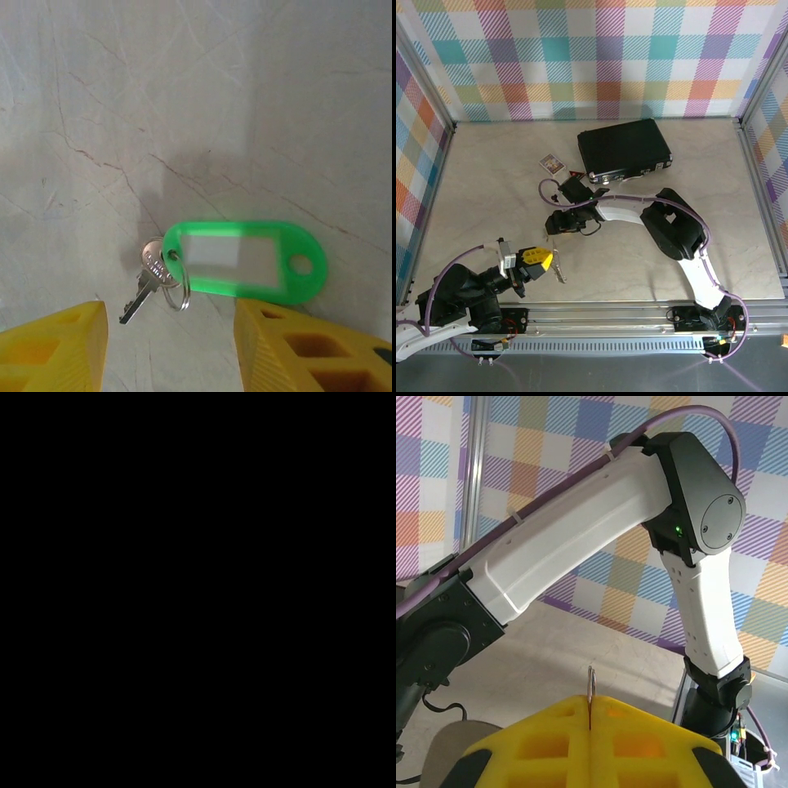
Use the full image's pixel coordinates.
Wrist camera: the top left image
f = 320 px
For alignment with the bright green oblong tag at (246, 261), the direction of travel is right.
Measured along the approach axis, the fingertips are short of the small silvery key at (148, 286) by 2.1 centimeters.
